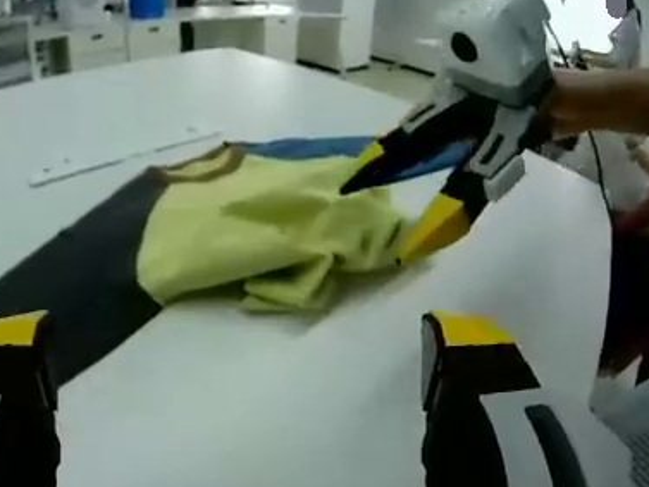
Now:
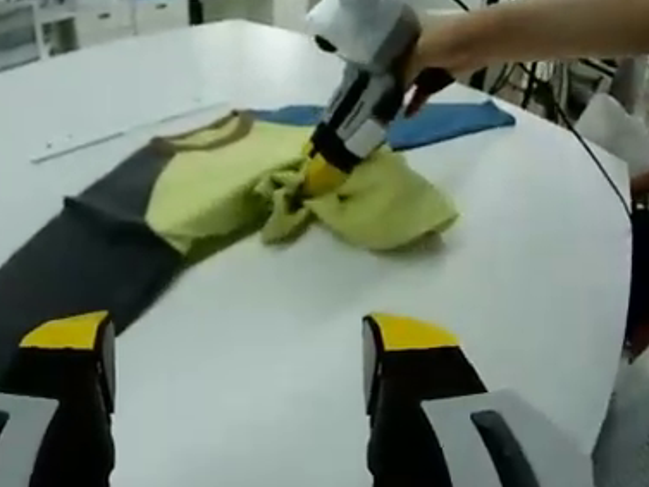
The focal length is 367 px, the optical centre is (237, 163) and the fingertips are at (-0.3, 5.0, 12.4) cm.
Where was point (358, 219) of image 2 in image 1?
[340, 253]
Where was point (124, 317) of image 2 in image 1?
[115, 341]
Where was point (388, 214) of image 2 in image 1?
[365, 246]
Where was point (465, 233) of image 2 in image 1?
[440, 263]
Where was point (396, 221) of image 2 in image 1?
[373, 252]
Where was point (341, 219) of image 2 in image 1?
[324, 252]
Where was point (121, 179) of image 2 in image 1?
[117, 208]
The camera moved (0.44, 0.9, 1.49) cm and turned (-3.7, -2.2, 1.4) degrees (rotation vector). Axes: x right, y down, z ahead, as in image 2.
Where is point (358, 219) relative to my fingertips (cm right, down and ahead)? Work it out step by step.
Same point in image 1: (340, 253)
Lens distortion: small
Corrected for the turn = (340, 253) rotated by (3.7, 2.2, -1.4) degrees = (356, 226)
Disparity in y = 226 - 219 = 7 px, too small to triangulate
Depth ≈ 27.4 cm
Right of the camera ≈ 9.5 cm
Down from the camera ≈ 4.3 cm
Offset = (right, down, depth) - fingertips = (9.5, 4.3, 27.4) - (-0.3, 5.0, 12.4) = (9.8, -0.7, 15.0) cm
Between the fingers? no
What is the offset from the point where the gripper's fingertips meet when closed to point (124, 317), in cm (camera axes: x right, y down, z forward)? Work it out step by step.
Same point in image 1: (115, 341)
Lens distortion: too large to triangulate
Depth ≈ 22.4 cm
Right of the camera ≈ -7.6 cm
Down from the camera ≈ 10.4 cm
Offset = (right, down, depth) - fingertips = (-7.6, 10.4, 22.4) - (-0.3, 5.0, 12.4) = (-7.3, 5.4, 10.0) cm
Between the fingers? no
